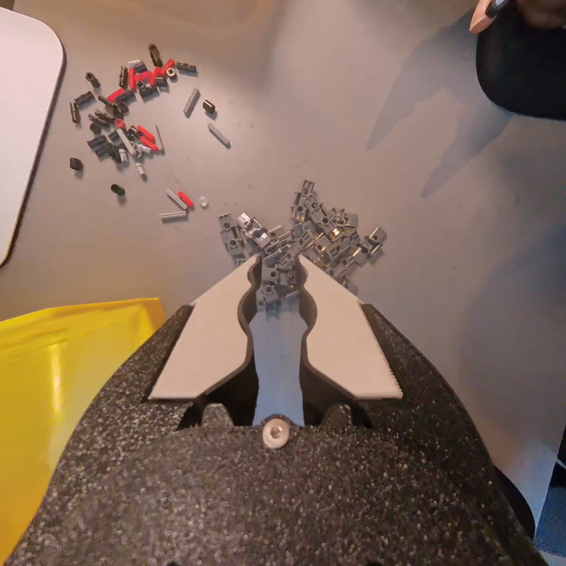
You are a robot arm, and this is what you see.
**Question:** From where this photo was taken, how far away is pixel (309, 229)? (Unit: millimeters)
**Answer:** about 213 millimeters

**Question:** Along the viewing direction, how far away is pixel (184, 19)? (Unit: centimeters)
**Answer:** about 21.0 centimeters

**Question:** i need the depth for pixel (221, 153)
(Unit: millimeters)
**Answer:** about 215 millimeters

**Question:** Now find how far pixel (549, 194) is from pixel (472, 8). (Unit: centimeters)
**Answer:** about 18.4 centimeters

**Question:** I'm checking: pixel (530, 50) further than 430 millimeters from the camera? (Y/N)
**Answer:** N

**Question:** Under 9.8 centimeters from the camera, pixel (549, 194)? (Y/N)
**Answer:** N

